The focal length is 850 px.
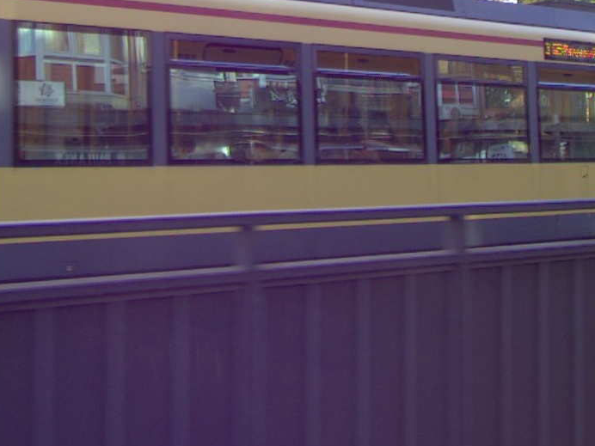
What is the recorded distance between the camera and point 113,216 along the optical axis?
311 inches

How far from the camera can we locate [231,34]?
852 centimetres

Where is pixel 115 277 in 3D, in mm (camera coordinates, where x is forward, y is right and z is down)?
(9236, -2001, 577)

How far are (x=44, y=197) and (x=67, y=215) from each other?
0.27 meters

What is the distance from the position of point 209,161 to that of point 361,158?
6.74 feet

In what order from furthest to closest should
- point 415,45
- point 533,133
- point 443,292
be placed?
point 533,133
point 415,45
point 443,292

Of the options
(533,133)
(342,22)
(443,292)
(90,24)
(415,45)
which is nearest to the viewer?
(90,24)

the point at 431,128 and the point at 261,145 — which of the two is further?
the point at 431,128

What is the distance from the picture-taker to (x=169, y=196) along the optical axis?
8215 millimetres

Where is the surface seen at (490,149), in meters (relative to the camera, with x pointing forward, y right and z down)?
(11.04, 2.44, -0.92)

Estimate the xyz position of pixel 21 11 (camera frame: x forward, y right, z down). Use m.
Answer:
(7.26, -2.47, -1.81)

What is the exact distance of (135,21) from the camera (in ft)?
26.0

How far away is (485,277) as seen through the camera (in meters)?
9.66

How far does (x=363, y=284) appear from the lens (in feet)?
29.5

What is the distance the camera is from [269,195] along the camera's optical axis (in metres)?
8.87

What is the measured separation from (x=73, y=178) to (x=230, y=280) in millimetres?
2328

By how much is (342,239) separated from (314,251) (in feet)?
1.28

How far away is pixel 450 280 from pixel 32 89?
16.9 feet

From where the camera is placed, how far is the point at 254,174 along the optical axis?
8.77m

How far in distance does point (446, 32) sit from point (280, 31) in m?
2.45

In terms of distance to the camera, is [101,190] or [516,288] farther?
[516,288]

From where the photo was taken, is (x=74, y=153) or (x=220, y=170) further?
(x=220, y=170)

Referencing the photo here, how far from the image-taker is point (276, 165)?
8917 millimetres
